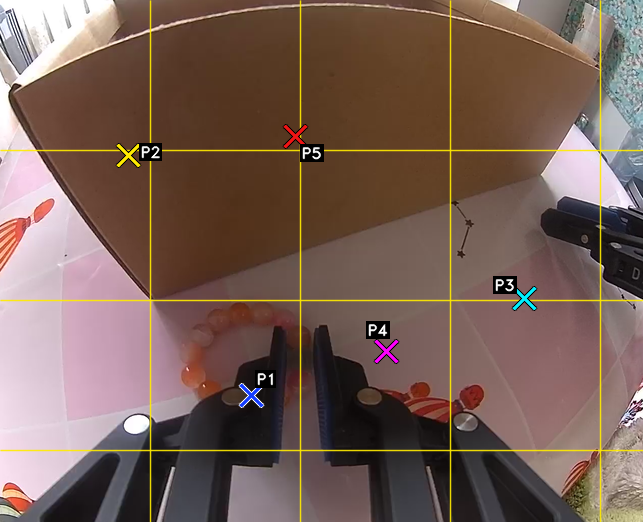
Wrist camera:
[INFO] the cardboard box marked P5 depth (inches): 3.5
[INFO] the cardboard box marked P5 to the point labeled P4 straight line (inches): 3.7
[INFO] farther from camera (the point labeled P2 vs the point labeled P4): point labeled P4
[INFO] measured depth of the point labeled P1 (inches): 3.1
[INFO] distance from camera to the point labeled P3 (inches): 5.7
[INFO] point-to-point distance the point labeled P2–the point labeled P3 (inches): 7.4
